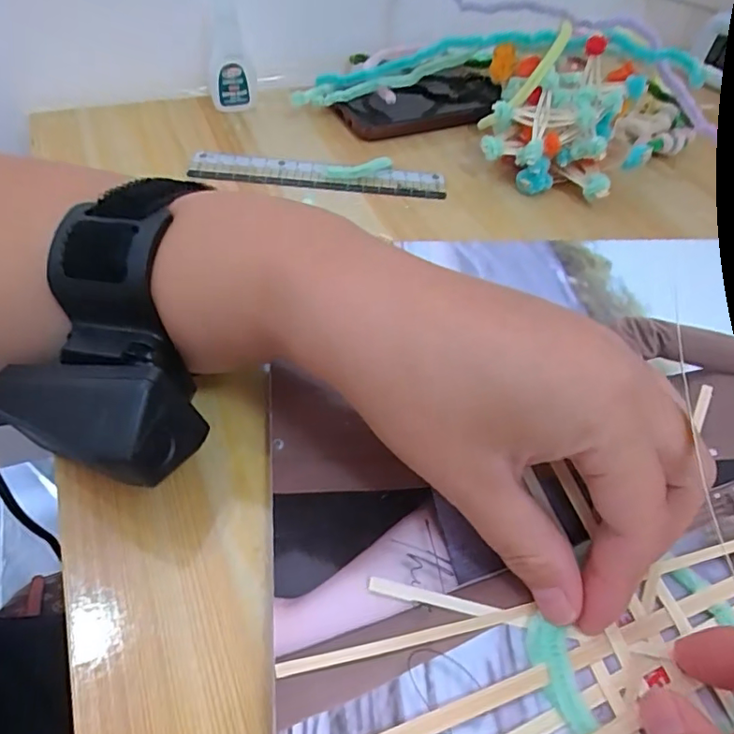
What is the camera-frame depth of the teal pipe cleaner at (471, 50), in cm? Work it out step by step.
Edges: (295, 92), (704, 71)
Physical size across the view ≈ 27.0 cm
Size in the image = √((704 − 295)² + (92 − 71)²) = 410 px
Focal length ≈ 530 px
Depth = focal length × physical size / size in the image = 530 × 27.0 / 410 = 34.9 cm
